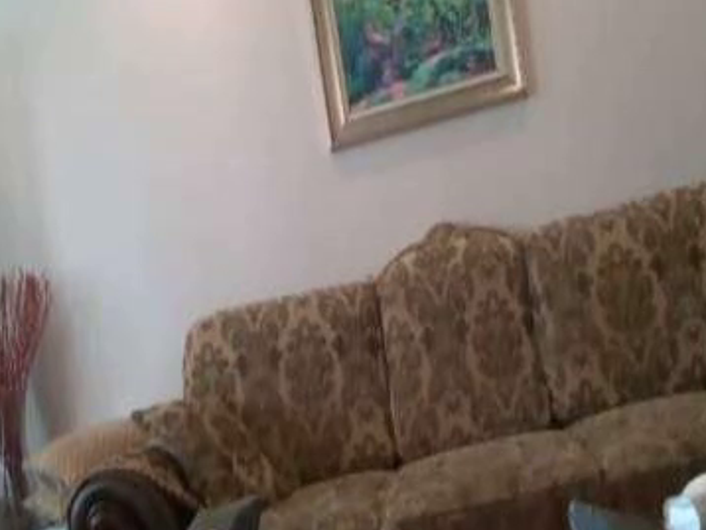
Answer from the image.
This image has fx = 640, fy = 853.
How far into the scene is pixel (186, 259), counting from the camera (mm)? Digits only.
2749

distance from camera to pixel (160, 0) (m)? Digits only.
2.818

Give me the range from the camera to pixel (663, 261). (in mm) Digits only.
2128

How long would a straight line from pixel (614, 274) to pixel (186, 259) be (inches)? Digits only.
67.1

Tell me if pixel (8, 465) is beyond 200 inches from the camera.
no

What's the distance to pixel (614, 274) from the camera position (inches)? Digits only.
84.7

